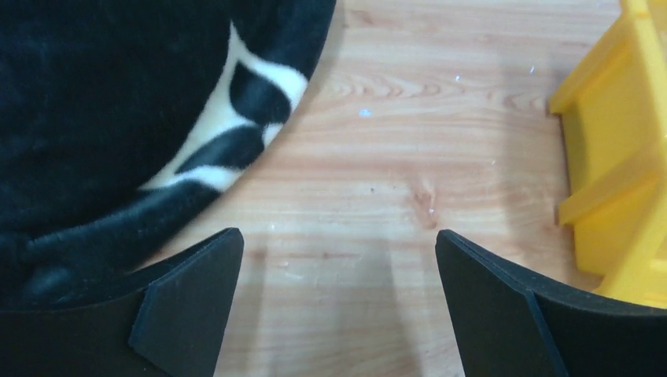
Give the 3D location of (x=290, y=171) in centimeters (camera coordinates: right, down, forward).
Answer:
(-3.1, -1.3, 21.5)

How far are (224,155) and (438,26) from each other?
0.716 feet

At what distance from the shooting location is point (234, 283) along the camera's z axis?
0.139 meters

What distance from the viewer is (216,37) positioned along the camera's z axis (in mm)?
172

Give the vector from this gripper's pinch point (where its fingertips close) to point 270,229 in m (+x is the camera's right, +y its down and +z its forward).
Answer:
(-0.039, 0.003, 0.047)

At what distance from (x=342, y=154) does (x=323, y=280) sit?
8.4 centimetres

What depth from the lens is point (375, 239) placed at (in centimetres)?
19.6

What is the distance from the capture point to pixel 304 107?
0.241 m

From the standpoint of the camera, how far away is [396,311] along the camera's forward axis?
0.178 meters

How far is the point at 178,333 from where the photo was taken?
0.092m

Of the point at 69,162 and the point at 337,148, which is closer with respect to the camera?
the point at 69,162

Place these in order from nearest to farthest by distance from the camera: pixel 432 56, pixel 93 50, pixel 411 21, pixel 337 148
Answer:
1. pixel 93 50
2. pixel 337 148
3. pixel 432 56
4. pixel 411 21

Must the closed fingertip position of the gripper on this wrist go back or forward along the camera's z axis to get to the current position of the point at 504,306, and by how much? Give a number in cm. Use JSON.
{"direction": "back", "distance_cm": 6.2}

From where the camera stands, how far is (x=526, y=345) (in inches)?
3.02

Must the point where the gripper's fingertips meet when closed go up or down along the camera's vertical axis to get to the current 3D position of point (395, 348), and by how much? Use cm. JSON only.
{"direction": "down", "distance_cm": 6.0}

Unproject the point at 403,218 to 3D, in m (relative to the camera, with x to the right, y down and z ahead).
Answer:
(0.038, 0.016, 0.203)

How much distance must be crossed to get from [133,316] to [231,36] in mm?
157

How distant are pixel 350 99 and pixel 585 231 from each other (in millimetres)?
168

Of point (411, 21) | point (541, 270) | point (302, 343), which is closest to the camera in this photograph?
point (302, 343)

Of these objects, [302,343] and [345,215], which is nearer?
[302,343]

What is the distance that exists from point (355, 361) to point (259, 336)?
0.161ft

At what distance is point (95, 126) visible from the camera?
0.145 m

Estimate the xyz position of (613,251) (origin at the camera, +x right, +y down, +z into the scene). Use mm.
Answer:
(133, 29, 162)

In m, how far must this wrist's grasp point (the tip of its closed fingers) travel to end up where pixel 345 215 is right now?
0.053

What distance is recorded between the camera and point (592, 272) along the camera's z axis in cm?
17.9

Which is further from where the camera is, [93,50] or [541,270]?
[541,270]

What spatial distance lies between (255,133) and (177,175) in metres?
0.049
